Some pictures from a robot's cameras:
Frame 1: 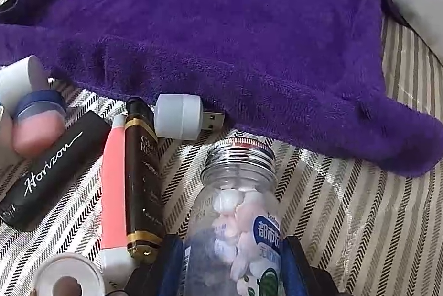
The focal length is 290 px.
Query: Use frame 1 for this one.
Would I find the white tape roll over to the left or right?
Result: left
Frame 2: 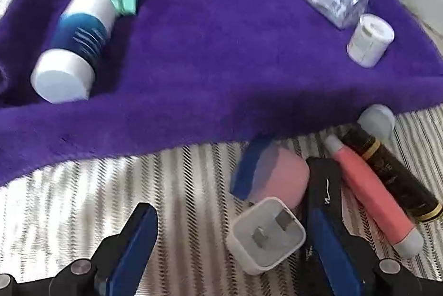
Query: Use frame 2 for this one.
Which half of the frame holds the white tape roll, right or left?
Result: right
